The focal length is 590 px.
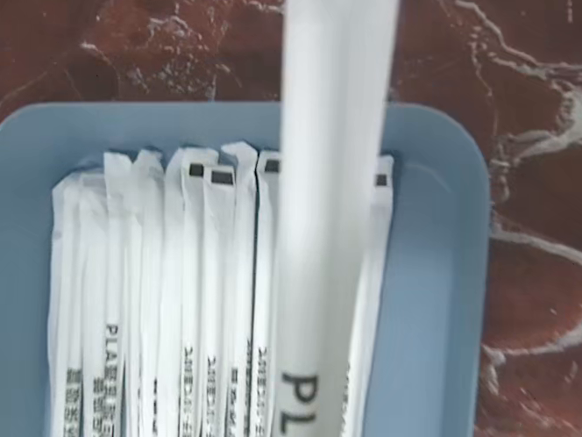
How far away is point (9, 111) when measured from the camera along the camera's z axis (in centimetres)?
27.8

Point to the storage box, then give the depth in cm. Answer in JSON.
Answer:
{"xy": [3, 318], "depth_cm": 24.7}

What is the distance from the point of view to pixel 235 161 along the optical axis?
0.778 feet

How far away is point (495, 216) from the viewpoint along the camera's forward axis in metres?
0.220

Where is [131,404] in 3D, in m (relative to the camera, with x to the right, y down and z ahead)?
(-0.066, 0.071, 0.234)

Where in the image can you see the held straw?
(338, 45)

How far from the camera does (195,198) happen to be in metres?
0.239

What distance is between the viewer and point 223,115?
0.219 meters

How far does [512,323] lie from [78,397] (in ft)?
0.580

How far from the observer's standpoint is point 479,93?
22.7 centimetres

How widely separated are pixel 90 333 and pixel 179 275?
0.045 meters

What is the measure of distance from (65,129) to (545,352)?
203mm

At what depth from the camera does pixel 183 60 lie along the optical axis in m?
0.259

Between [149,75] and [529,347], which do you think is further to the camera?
[149,75]

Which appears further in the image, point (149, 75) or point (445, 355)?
point (149, 75)

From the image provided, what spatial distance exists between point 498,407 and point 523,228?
61mm

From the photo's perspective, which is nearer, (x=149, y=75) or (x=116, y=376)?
(x=116, y=376)

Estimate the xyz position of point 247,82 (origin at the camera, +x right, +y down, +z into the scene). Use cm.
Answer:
(-1.8, -5.1, 25.0)

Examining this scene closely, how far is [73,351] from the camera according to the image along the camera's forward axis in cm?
24.4
